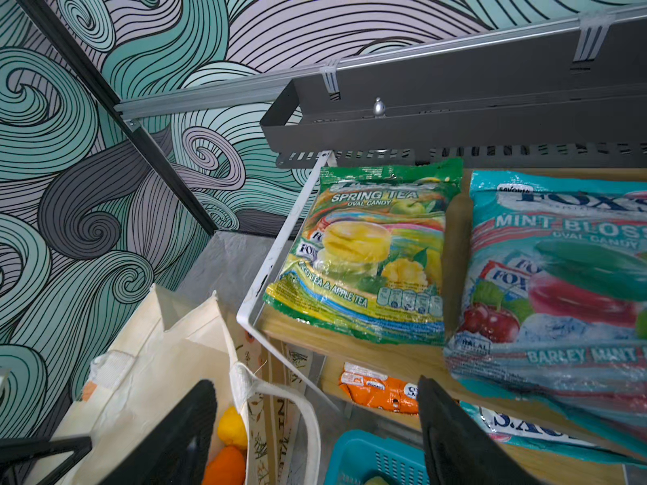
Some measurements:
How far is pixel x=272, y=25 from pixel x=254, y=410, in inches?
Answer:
~19.0 inches
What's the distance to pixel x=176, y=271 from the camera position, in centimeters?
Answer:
~82.3 centimeters
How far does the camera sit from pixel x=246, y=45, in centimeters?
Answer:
~42.8 centimeters
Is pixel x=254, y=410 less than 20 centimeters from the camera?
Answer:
No
